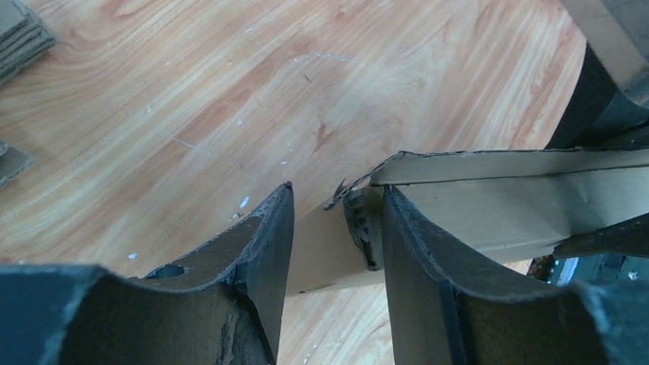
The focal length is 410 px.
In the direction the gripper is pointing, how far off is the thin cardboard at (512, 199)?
1.0cm
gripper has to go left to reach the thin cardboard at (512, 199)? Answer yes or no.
No
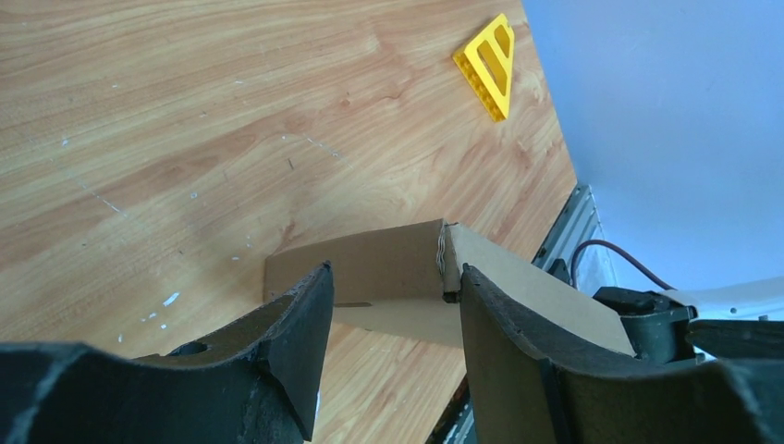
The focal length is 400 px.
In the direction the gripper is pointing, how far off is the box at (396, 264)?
1.9cm
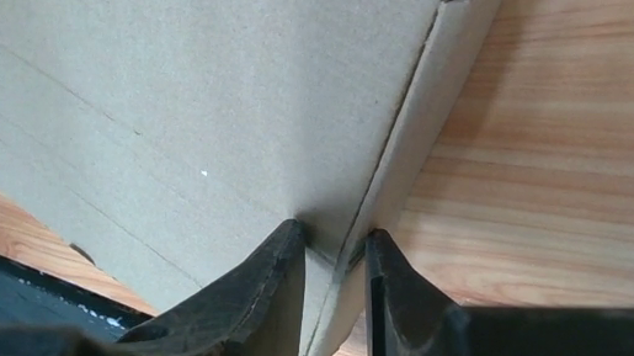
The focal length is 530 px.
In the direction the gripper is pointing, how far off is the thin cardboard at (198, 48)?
3.0cm
